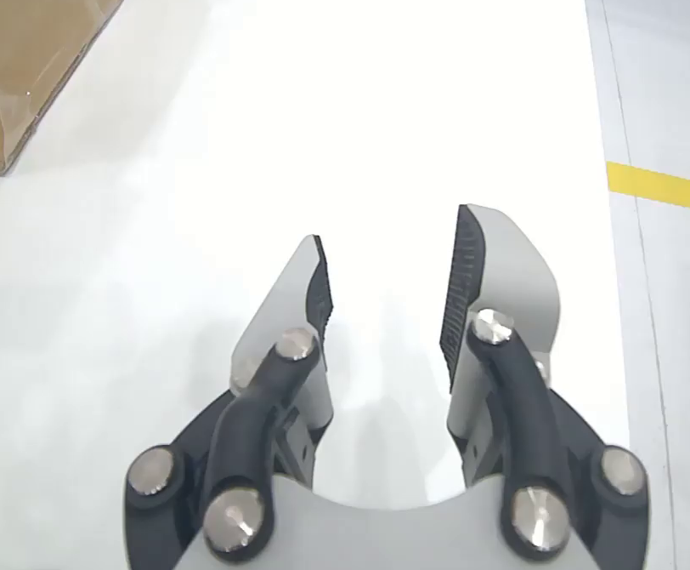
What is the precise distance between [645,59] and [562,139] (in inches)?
51.07

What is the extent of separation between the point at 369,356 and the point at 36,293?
160mm

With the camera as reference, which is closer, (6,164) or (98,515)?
(98,515)

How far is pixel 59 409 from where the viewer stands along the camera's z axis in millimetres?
200

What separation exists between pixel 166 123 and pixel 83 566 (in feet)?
0.678

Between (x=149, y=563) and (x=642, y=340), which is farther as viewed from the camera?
(x=642, y=340)

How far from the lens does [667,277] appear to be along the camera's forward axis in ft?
2.769

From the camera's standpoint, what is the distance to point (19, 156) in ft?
0.771

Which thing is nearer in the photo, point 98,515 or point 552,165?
point 98,515

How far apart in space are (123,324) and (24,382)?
45mm

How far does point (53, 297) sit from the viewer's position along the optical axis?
21.4cm

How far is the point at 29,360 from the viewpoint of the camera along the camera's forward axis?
206 mm

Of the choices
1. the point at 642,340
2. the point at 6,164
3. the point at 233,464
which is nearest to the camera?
the point at 233,464

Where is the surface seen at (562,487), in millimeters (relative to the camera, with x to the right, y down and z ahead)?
(33, 31, 62)

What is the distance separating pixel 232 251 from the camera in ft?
0.725

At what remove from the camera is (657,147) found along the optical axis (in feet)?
3.151

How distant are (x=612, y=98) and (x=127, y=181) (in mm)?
1262

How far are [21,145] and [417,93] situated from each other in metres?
0.228

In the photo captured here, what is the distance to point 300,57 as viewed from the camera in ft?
0.843

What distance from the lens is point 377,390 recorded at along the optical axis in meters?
0.202

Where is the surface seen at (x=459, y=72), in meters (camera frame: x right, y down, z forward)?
(0.076, -0.142, 0.256)

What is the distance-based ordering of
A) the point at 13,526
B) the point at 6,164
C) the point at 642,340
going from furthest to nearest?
1. the point at 642,340
2. the point at 6,164
3. the point at 13,526

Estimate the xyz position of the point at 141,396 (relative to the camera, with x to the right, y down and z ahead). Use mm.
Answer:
(-87, 48, 201)
